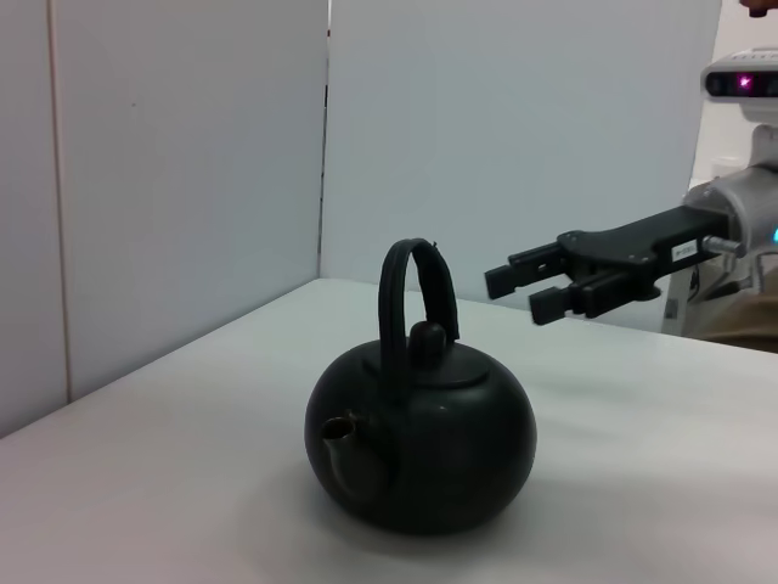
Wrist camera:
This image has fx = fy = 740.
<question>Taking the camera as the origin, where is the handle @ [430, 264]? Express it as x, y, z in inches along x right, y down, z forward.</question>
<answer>1.2, -0.7, 17.3</answer>
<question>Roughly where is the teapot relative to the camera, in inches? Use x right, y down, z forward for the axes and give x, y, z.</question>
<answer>0.8, 2.8, 14.7</answer>
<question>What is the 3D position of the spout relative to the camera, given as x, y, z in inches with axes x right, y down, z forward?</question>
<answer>-0.4, 3.4, 13.9</answer>
